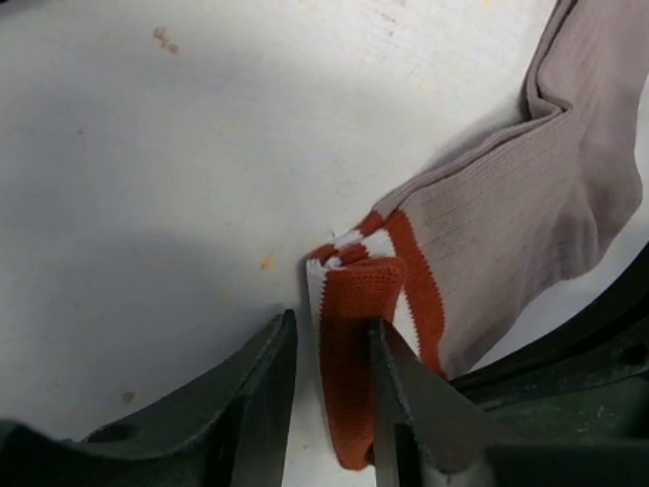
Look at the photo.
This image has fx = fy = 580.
Q1. Please tell me the depth of the spot at (x=263, y=419) as seen from the camera.
A1. about 104 millimetres

Q2. Depth of the spot at (x=499, y=83) from the viewer?
A2. about 190 millimetres

Q3. What's the depth of the spot at (x=127, y=260) in this frame?
A3. about 121 millimetres

